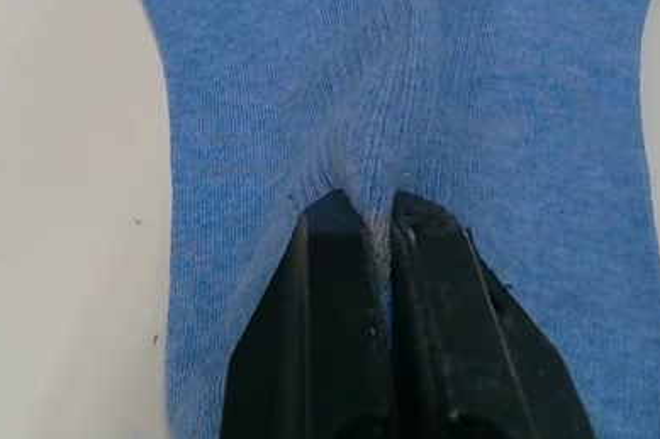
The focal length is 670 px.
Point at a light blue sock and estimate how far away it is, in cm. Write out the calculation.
Position in the image: (382, 19)
Opposite edges: (176, 196), (647, 182)
Size in the image = sqrt((647 - 176)**2 + (196 - 182)**2) = 471 px
Physical size ~ 9.1 cm
Depth = focal length * physical size / size in the image = 670 * 9.1 / 471 = 12.9 cm
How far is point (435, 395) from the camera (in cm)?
6.0
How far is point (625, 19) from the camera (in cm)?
15.4
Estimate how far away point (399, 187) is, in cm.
9.0
